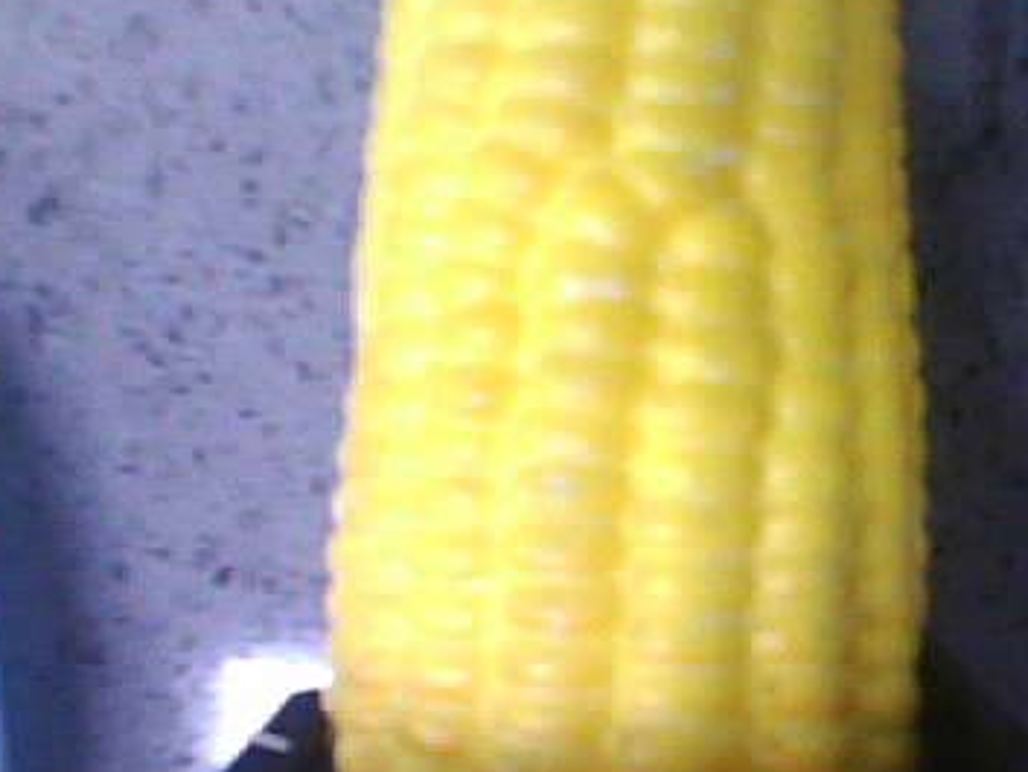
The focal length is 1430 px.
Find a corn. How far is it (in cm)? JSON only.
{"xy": [627, 604], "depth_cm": 9.1}
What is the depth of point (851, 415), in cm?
9.7
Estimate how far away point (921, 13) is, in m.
0.144
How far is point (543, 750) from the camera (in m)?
0.089
